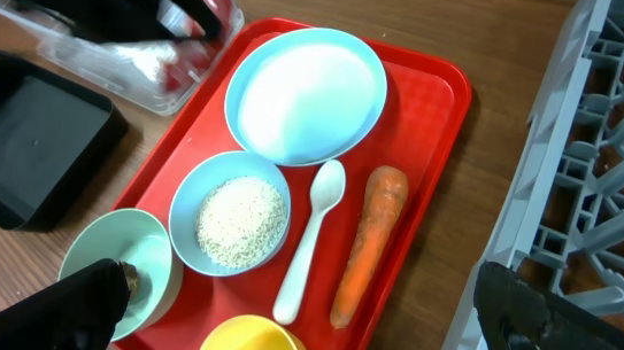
Q1. From the camera's view, does the pale blue-white bowl at column 229, row 165 sit to the right or to the left of the red tray at column 408, row 144?
A1. left

Q2. Work out the camera-relative left/right, up/down and forward/back move that takes the carrot at column 385, row 196 to the spot where the red tray at column 408, row 144 is.
A2. right: 3.6 cm; up: 4.6 cm; forward: 5.5 cm

Q3. Quick check: if the gripper pushes 54 cm straight ahead, do the fingertips stop short of the pale blue-white bowl at column 229, row 165? Answer yes or no.
A3. no

